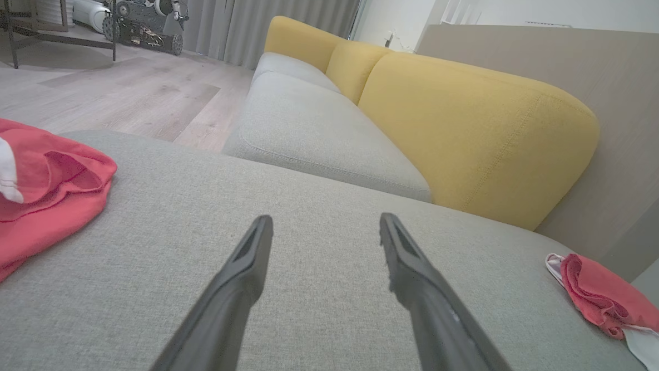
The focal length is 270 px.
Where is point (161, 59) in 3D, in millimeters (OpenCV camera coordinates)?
(-1521, -1145, 2443)

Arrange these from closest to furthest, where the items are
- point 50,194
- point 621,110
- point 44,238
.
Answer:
point 44,238 → point 50,194 → point 621,110

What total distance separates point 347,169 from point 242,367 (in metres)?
0.53

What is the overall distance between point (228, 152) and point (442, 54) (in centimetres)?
134.8

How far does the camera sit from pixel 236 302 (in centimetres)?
6.8

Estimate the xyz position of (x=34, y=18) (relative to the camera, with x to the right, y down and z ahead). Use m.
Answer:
(-2.485, -1.414, 2.127)

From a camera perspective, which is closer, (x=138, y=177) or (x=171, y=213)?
(x=171, y=213)

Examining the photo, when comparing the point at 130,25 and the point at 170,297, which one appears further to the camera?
the point at 130,25

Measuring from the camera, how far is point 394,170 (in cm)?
73.1

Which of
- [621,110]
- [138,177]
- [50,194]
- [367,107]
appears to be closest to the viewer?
[50,194]

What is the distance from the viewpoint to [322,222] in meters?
0.34

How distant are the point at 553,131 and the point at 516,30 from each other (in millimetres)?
658

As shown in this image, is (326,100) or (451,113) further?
(326,100)

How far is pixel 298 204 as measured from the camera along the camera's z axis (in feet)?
1.19

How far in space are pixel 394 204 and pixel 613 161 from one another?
652 millimetres

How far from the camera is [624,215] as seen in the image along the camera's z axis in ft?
2.09

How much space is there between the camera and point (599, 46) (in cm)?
76.0

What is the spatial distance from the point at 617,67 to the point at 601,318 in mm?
740

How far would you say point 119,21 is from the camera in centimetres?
243.4

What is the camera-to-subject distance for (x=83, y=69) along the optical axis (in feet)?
5.24

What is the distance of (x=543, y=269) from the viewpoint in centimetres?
43.7

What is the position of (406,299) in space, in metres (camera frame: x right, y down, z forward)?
(0.023, 0.034, 0.079)

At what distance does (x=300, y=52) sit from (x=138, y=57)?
140.6 cm
